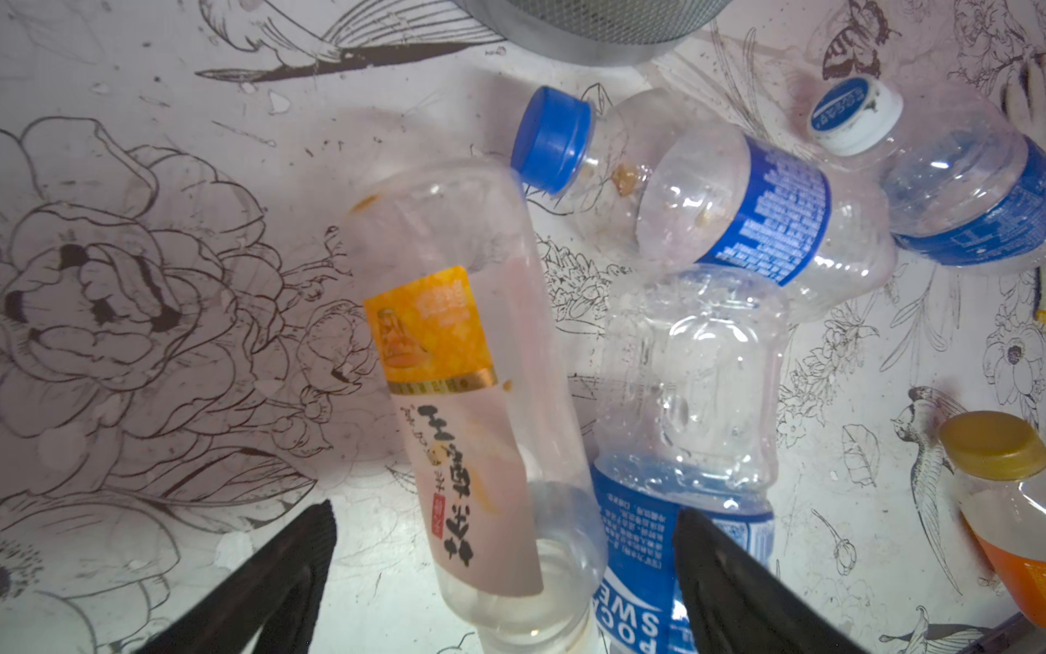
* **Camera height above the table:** 0.148 m
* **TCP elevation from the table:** 0.058 m
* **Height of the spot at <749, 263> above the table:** 0.051 m
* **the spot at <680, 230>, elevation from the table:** 0.047 m
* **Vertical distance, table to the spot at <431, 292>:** 0.054 m
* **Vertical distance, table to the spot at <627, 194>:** 0.041 m
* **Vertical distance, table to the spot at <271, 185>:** 0.000 m
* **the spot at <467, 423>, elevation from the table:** 0.052 m
